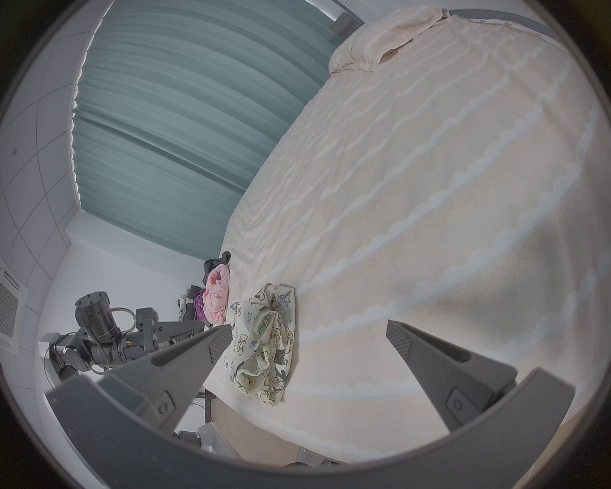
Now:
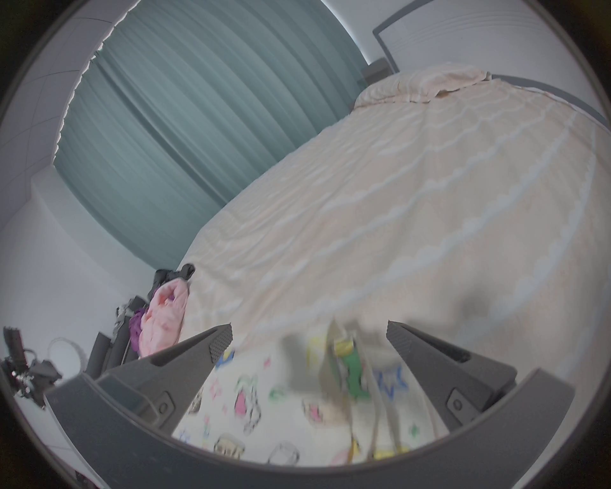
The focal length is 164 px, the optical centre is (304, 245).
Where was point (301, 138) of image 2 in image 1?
[293, 115]
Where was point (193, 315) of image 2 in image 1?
[233, 285]
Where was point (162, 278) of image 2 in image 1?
[210, 266]
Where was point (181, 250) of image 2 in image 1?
[220, 239]
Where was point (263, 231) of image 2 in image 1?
[262, 224]
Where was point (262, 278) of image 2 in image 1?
[260, 256]
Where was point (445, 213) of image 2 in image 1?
[325, 214]
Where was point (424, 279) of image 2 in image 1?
[305, 255]
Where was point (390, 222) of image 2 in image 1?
[304, 221]
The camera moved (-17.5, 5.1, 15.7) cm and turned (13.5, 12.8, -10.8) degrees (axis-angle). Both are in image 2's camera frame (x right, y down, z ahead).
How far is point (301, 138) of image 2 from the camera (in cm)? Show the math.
Match in image 1: (293, 115)
Lens distortion: too large to triangulate
Estimated depth ≈ 120.1 cm
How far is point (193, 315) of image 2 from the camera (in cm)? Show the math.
Match in image 1: (233, 285)
Lens distortion: too large to triangulate
Estimated depth ≈ 33.8 cm
